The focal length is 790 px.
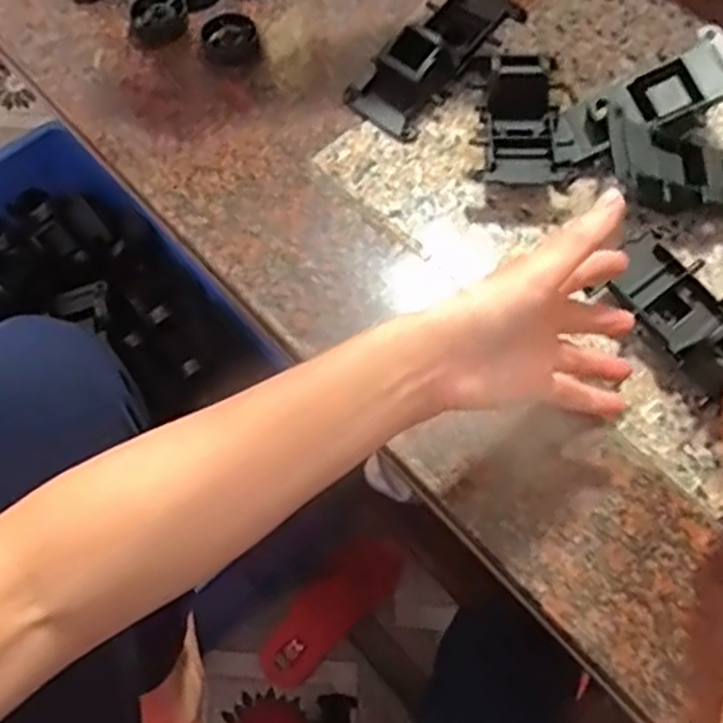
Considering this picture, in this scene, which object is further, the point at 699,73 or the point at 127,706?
the point at 699,73

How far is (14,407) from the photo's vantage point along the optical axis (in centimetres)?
40.9

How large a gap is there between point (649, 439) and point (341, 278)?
23.0cm

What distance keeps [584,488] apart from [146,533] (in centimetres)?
27.0

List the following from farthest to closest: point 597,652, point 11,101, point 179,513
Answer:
1. point 11,101
2. point 597,652
3. point 179,513

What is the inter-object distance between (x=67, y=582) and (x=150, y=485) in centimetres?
5.0

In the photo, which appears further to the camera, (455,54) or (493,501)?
(455,54)

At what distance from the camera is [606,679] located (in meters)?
0.437

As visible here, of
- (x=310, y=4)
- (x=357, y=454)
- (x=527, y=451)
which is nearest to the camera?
(x=357, y=454)

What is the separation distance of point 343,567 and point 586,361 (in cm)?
67.3

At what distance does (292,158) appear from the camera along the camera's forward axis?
601 millimetres

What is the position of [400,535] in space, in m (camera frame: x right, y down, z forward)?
(0.053, 0.233, 1.060)

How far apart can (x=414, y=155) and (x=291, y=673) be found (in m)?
0.732

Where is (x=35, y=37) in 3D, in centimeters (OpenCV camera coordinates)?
(-28.5, -28.4, 68.2)

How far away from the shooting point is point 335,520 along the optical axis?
1050 millimetres

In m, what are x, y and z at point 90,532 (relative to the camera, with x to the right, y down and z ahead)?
(-0.113, 0.071, 0.328)

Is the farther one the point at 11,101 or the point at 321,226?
the point at 11,101

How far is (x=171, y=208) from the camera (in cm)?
58.6

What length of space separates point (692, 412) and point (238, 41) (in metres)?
0.459

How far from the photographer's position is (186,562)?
1.156ft

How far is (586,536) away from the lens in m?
0.469

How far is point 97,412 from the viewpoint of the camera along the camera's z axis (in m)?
0.427

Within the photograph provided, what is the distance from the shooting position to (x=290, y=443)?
1.195 feet
